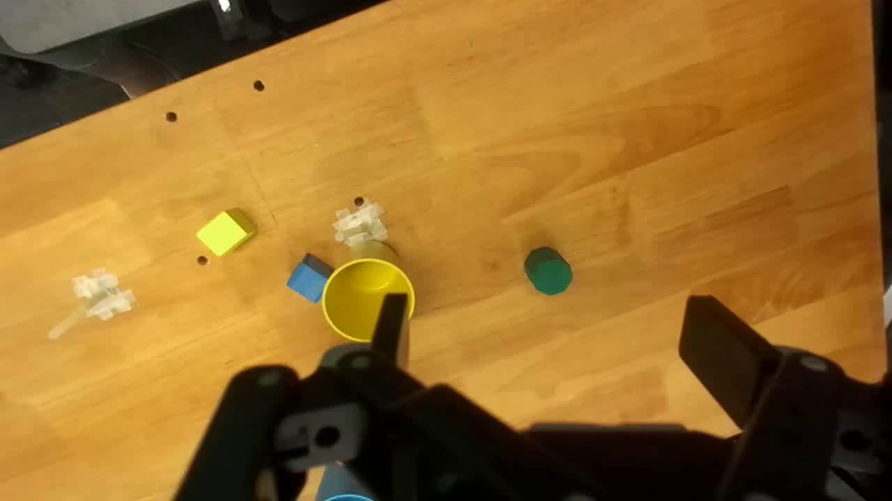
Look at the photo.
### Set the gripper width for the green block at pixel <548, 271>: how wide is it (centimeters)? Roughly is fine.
4 cm

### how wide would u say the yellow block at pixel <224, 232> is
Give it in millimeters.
43 mm

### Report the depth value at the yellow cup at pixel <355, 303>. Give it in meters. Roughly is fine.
0.49 m

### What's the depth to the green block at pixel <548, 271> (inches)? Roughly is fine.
19 in

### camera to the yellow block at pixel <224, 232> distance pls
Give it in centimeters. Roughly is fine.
45 cm

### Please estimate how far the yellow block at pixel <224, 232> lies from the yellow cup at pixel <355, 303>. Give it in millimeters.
132 mm

